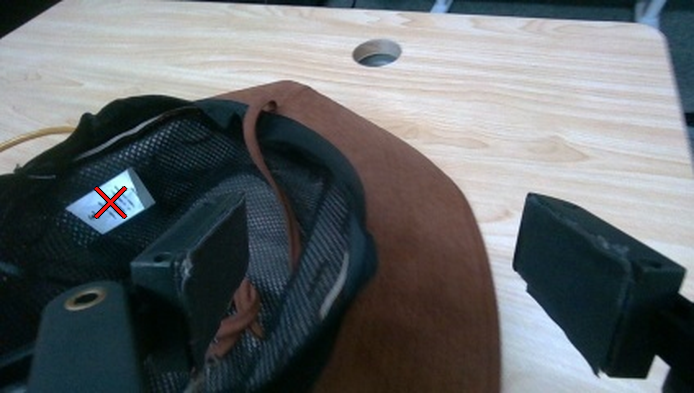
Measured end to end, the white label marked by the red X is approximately 4.1 cm.
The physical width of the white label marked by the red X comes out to 2.6 cm.
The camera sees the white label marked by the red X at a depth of 21.9 cm.
